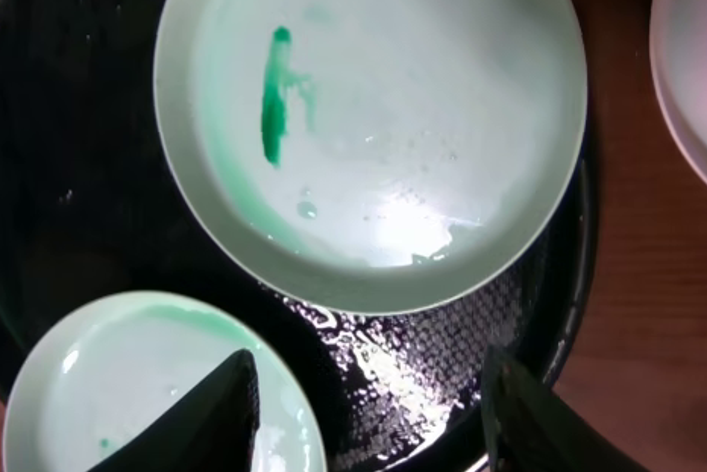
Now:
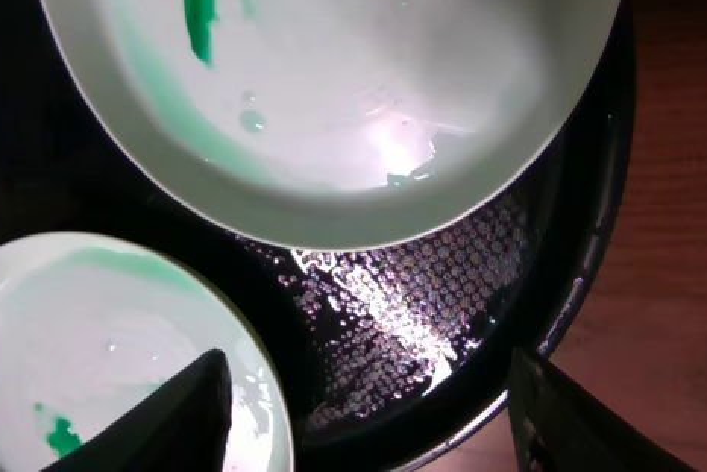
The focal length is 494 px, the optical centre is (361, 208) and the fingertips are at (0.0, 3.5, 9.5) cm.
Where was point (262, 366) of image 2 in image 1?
[302, 409]
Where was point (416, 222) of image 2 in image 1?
[434, 292]
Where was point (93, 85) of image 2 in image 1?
[185, 177]
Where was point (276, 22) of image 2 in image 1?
[331, 137]
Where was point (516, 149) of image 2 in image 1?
[515, 237]
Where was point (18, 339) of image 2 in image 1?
[96, 380]
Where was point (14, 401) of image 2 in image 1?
[83, 433]
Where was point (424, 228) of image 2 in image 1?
[441, 297]
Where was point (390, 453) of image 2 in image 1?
out of view
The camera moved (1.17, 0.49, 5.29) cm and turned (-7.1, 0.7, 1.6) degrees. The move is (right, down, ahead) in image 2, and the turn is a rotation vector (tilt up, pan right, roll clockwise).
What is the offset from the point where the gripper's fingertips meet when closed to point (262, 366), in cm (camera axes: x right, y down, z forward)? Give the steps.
Match in image 1: (302, 409)
Lens distortion: small
With the camera's turn undone = (302, 409) rotated by (7.1, -0.7, -1.6) degrees = (303, 343)
Shift in x = 303 - 262 = 41 px
Pixels from centre = 303 - 361 = -58 px
Depth = (focal length * move right - pixels from centre * move ahead) / shift = (494 * 1.17 - (-58) * 5.29) / 41 = (577.98 - (-306.82)) / 41 = 884.8 / 41 = 21.6 cm
Right of the camera = (x - centre x) * depth / focal length = (262 - 361) * 21.6 / 494 = -4.3 cm
Down from the camera = (y - centre y) * depth / focal length = (366 - 208) * 21.6 / 494 = 6.9 cm
From the fingertips = (right, down, depth) - fingertips = (-4.3, 6.9, 21.6) - (0.0, 3.5, 9.5) = (-4.3, 3.4, 12.1) cm
Between the fingers? no
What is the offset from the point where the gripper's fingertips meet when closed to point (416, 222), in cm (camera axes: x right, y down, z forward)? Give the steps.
Match in image 1: (434, 292)
Lens distortion: small, but the point shifts too little to triangulate reliably
Depth: about 17.2 cm
Right of the camera = (x - centre x) * depth / focal length = (416 - 361) * 17.2 / 494 = 1.9 cm
Down from the camera = (y - centre y) * depth / focal length = (222 - 208) * 17.2 / 494 = 0.5 cm
From the fingertips = (right, down, depth) - fingertips = (1.9, 0.5, 17.2) - (0.0, 3.5, 9.5) = (1.9, -3.0, 7.7) cm
Between the fingers? no
